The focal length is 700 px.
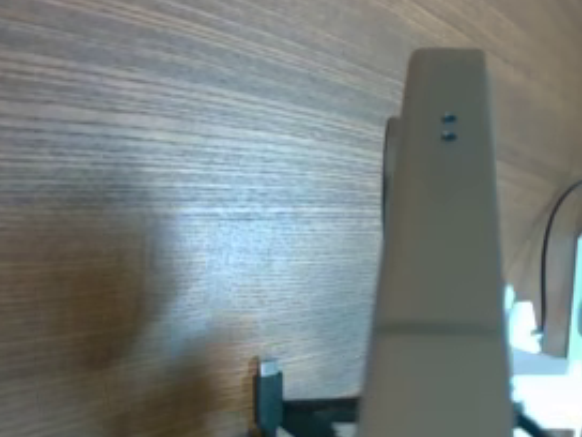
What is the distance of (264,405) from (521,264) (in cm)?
28.6

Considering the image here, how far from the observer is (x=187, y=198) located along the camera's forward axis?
0.260 metres

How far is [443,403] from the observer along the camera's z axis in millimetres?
73

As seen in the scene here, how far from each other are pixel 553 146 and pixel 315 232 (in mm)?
297

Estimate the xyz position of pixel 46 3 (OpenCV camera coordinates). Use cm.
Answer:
(-6.6, -5.9, 21.4)

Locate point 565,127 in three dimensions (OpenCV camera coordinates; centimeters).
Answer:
(22.8, -7.7, 55.2)

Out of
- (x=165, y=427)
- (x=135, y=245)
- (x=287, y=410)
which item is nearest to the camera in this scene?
(x=135, y=245)

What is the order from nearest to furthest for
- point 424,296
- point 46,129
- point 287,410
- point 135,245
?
point 424,296
point 46,129
point 135,245
point 287,410

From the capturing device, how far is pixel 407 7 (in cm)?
34.8

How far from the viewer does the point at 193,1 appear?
25.1cm

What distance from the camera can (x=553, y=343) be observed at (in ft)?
2.001

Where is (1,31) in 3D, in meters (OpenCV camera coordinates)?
(-0.074, -0.049, 0.206)

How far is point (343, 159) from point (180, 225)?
9.5cm

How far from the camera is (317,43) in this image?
300mm

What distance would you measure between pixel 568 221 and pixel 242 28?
42.1cm

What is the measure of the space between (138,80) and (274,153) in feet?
0.226

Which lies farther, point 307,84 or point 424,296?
point 307,84

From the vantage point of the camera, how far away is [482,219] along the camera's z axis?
94 millimetres

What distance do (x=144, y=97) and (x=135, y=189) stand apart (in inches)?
1.18

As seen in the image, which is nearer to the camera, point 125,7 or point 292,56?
point 125,7

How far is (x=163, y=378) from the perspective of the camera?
0.265 metres

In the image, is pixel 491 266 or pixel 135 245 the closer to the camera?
pixel 491 266

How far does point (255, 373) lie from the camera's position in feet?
0.990
